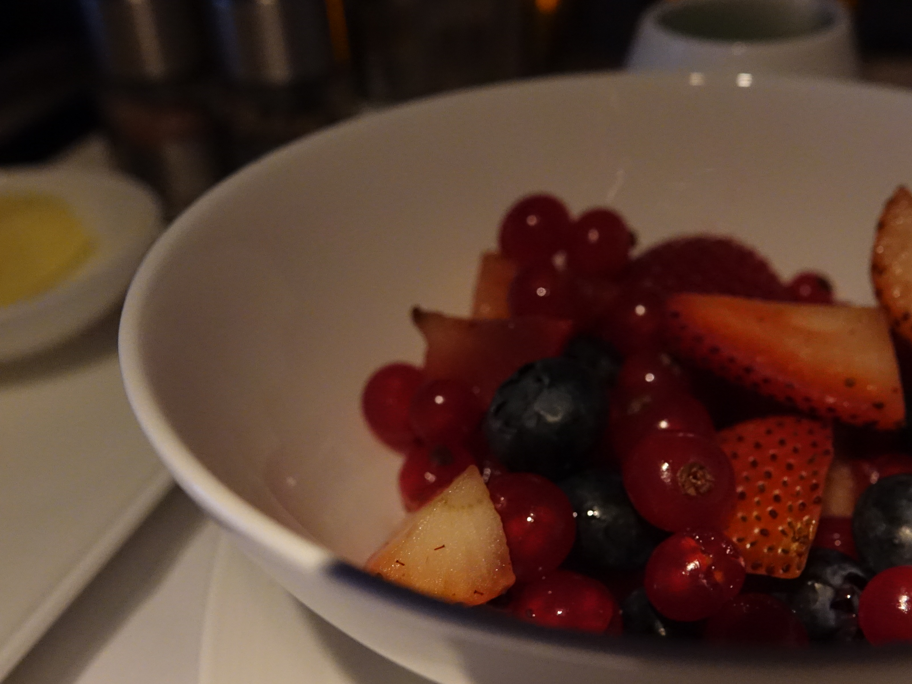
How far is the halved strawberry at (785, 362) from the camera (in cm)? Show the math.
Opposite edges: (669, 345), (898, 364)
Physical size ≈ 3.0 cm
Apparent size = √((898 - 669)² + (364 - 345)²) = 230 px
Focal length ≈ 1130 px
Distance from the camera = focal length · physical size / apparent size = 1130 · 3.0 / 230 = 14.7 cm
